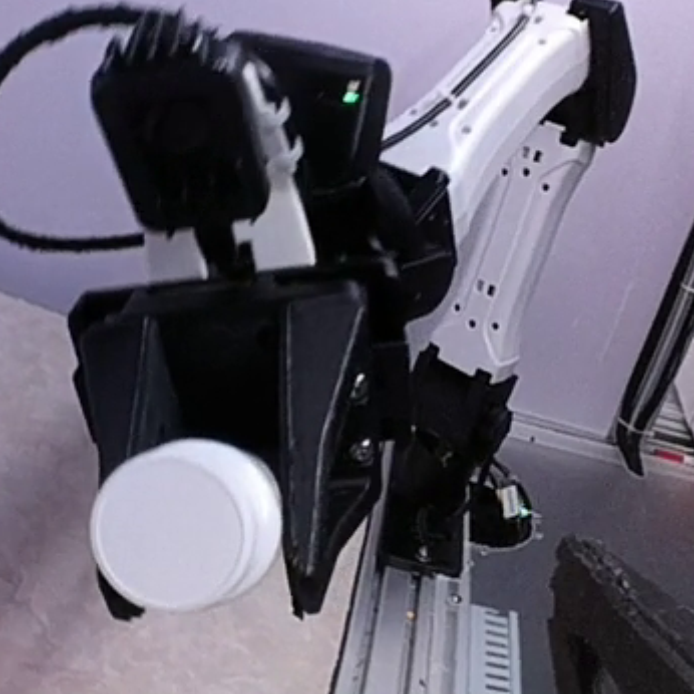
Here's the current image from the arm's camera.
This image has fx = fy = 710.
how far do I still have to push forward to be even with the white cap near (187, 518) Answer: Roughly 1.8 cm
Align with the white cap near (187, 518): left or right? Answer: Left
